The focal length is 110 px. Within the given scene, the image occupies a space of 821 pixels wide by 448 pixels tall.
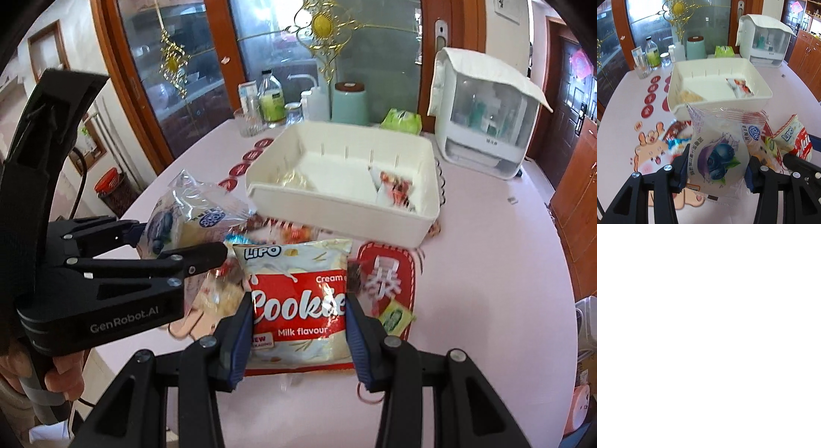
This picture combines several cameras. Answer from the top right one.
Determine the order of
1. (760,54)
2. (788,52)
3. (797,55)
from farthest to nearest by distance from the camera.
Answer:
(788,52)
(797,55)
(760,54)

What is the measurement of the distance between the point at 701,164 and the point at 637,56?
0.710 m

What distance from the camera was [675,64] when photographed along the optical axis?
41.5 cm

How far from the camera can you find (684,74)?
18.34 inches

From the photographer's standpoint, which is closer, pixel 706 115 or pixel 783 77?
pixel 706 115

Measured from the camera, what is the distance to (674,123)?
32.8 centimetres

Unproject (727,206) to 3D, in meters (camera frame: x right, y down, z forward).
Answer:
(0.042, 0.230, 0.201)

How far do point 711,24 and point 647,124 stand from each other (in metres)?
0.626

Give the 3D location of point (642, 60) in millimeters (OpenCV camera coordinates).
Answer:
(-381, -293, 510)

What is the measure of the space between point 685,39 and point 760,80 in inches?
19.84

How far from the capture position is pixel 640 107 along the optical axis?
0.397 m

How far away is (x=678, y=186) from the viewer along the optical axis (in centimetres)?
6.1

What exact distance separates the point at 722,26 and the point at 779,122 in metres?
0.611

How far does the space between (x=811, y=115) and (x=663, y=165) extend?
2.035 feet

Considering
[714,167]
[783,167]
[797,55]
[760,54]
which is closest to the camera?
[714,167]

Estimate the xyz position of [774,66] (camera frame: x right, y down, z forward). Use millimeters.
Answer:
(395, -286, 566)

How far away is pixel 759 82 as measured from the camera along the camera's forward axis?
0.365 meters

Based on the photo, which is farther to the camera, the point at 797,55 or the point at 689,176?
the point at 797,55

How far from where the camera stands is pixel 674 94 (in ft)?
1.170

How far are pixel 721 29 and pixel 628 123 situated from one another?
693 millimetres

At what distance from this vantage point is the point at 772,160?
232 millimetres

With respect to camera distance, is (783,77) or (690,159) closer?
(690,159)

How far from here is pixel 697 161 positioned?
0.079 m
